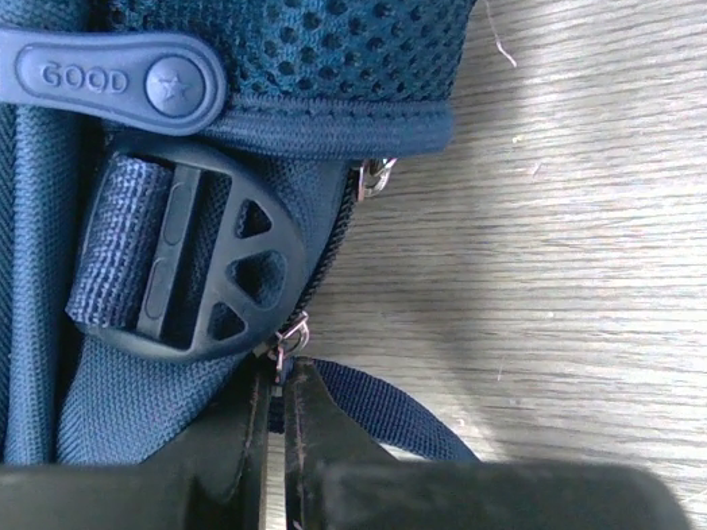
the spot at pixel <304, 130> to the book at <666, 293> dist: not in view
the spot at pixel <31, 12> depth (from camera): 8 centimeters
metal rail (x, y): not found
